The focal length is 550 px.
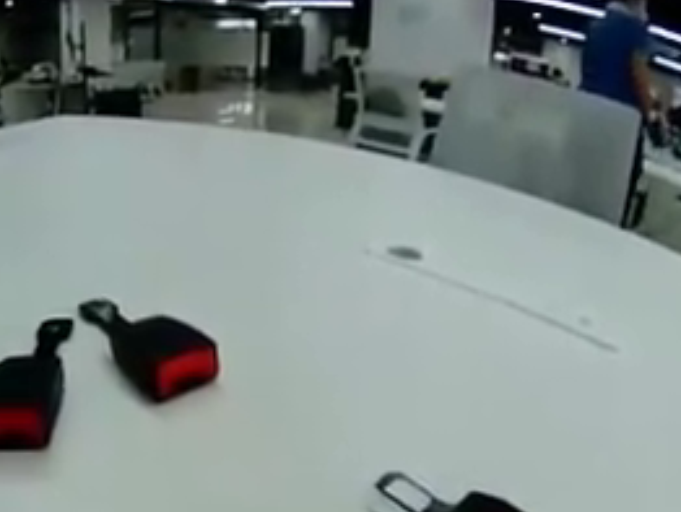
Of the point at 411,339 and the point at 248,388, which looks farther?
the point at 411,339

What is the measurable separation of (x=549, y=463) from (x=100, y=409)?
0.287m

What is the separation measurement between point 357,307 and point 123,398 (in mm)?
230

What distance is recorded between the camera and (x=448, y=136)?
1.251m

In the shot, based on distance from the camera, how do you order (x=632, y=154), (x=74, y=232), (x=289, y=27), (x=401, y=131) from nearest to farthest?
(x=74, y=232) → (x=632, y=154) → (x=401, y=131) → (x=289, y=27)

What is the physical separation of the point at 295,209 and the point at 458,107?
2.168 ft

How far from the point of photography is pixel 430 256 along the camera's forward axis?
64.7 centimetres

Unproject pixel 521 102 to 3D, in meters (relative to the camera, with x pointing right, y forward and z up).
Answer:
(0.409, 1.164, 0.358)

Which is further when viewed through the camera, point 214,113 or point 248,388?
point 214,113

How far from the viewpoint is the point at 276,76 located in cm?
621.1

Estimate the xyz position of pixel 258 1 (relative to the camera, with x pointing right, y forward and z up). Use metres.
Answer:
(-0.817, 6.295, 3.211)

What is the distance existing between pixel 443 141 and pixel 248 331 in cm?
95.4

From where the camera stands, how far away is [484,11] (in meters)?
5.242

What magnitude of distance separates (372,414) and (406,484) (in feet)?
0.243

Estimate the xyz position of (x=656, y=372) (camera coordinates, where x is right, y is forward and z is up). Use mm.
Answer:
(317, 474, -89)

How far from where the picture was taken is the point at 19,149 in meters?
1.133

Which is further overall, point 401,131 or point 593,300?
point 401,131

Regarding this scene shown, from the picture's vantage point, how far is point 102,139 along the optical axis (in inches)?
49.21

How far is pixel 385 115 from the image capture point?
300.3 cm

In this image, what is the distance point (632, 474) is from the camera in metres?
0.321

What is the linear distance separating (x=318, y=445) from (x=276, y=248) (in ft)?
1.064

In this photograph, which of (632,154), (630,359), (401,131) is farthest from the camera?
(401,131)

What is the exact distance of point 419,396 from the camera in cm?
36.7
